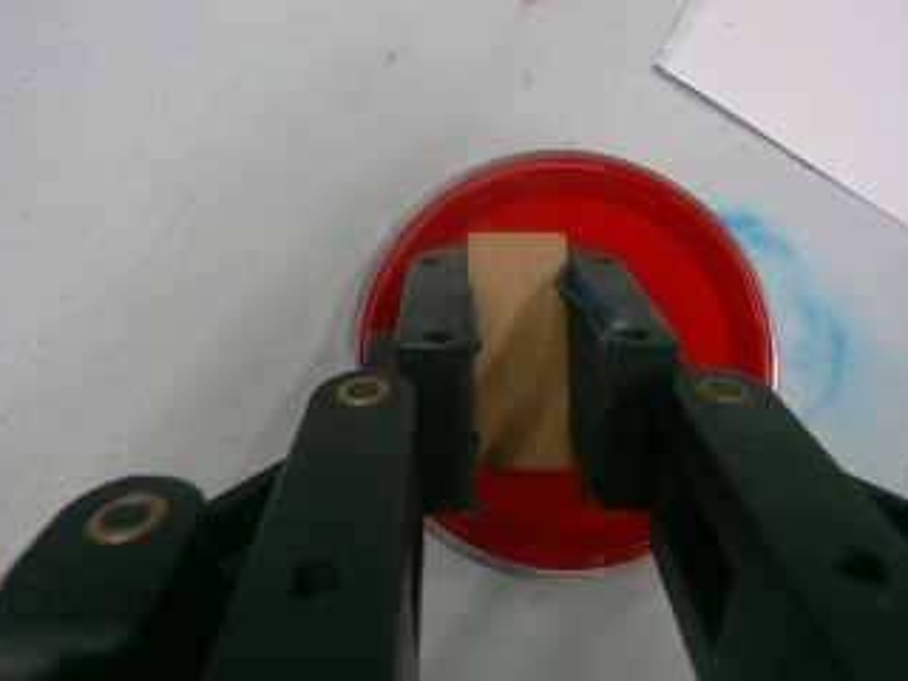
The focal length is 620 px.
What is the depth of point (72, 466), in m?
0.121
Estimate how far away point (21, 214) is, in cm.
12.7
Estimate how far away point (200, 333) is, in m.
0.125
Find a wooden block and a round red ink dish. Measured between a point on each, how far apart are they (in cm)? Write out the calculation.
Wooden block: at (515, 262), depth ~ 10.0 cm
Round red ink dish: at (591, 197), depth ~ 11.8 cm
Offset across the image ~ 2.1 cm
Depth offset = 11.8 - 10.0 = 1.8 cm
Total distance = sqrt(offset across the image**2 + depth offset**2) = sqrt(2.1**2 + 1.8**2) = 2.8 cm
